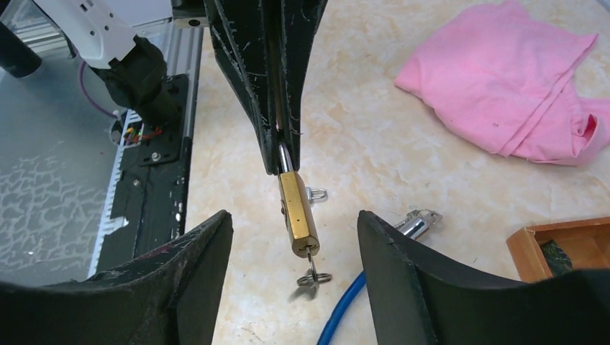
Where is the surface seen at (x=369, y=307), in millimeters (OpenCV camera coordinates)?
(72, 149, 348)

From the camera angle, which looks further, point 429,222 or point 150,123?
point 150,123

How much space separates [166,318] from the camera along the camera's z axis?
7.6 centimetres

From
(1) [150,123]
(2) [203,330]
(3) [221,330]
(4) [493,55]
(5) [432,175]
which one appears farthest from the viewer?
(1) [150,123]

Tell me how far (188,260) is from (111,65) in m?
0.418

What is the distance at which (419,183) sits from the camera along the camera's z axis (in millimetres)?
410

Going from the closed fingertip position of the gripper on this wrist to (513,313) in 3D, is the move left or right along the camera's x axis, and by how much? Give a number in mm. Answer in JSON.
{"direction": "right", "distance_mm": 36}

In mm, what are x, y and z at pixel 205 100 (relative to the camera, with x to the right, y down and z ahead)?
(-180, -134, 560)

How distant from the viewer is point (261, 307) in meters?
0.368

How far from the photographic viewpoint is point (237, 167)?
1.557 ft

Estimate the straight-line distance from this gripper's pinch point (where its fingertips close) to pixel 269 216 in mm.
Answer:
281

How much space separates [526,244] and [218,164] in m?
0.409

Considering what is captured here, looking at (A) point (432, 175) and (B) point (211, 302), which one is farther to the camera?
(A) point (432, 175)

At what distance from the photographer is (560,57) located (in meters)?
0.450

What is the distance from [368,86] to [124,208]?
1.392 ft

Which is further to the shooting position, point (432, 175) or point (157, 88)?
point (157, 88)

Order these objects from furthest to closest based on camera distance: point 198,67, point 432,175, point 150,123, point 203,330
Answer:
1. point 198,67
2. point 150,123
3. point 432,175
4. point 203,330

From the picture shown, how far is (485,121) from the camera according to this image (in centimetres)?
40.8

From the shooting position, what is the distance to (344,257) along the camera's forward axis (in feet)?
1.246

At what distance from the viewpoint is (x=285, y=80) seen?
0.447 feet

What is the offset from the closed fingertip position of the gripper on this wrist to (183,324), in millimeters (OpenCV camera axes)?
(-30, 21, -63)

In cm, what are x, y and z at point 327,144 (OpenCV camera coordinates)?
(3.3, -4.6, 46.6)

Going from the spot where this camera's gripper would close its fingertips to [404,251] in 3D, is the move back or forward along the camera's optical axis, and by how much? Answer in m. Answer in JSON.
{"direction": "back", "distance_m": 0.055}

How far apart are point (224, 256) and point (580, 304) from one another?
0.393 ft

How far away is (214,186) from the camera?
0.465 meters

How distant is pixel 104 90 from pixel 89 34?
27.9 centimetres

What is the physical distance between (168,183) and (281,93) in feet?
1.300
